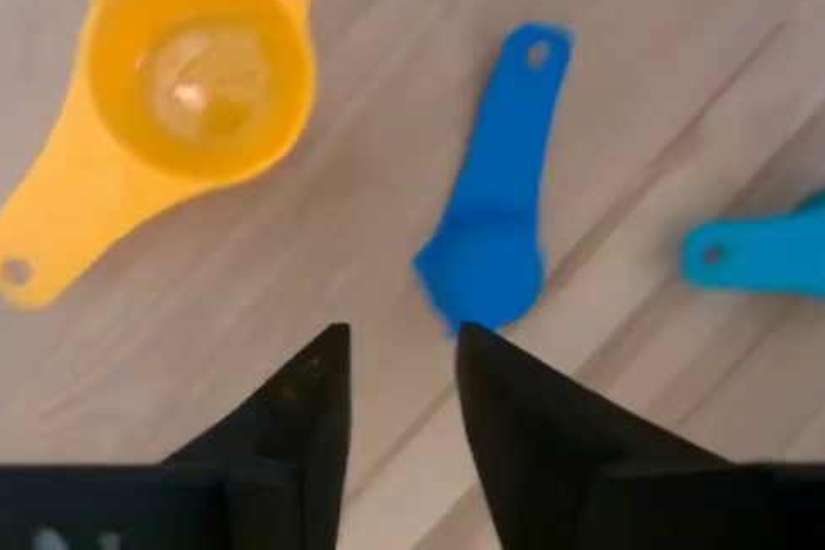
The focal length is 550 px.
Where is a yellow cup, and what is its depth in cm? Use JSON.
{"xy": [190, 90], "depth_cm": 20.3}
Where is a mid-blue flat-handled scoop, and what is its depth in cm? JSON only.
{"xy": [477, 262], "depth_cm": 22.4}
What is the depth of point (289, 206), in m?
0.224
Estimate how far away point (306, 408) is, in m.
0.068
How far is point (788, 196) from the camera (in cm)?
27.4
